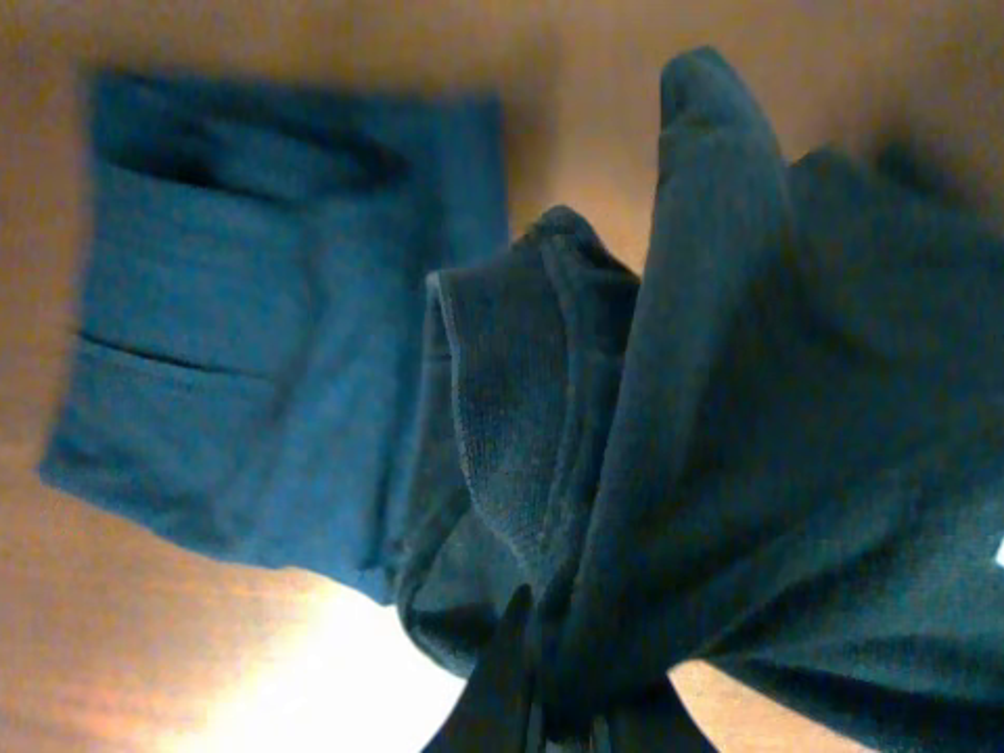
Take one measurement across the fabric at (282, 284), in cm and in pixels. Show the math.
Real size ≈ 26.0 cm
Edges: (246, 560), (308, 90)
Size in the image = √((308 − 246)² + (560 − 90)²) = 474 px
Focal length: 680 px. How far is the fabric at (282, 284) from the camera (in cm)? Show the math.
Distance = focal length × real size / size in the image = 680 × 26.0 / 474 = 37.3 cm
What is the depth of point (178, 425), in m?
0.385
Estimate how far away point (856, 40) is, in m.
0.300
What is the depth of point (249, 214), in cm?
34.6
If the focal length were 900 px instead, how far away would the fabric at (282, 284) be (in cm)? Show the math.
Distance = focal length × real size / size in the image = 900 × 26.0 / 474 = 49.4 cm
